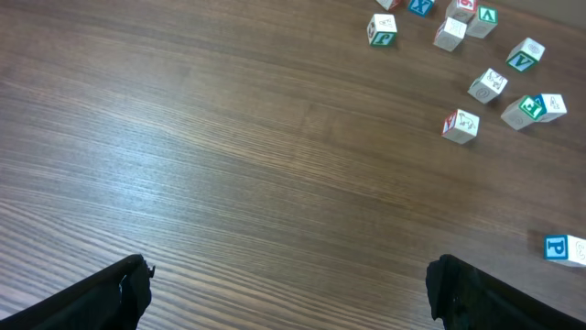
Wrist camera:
- On which side of the neighbour cube at pixel (564, 247), right or left as the camera sees it, should a brace go so it doesn't tip when the gripper pushes it sideways?
A: left B: right
- B
- In pixel coordinates where y counts downward from the top row, which of the cat cube at pixel (487, 87) or the neighbour cube at pixel (564, 247) has the larger y value?
A: the neighbour cube B: the cat cube
- A
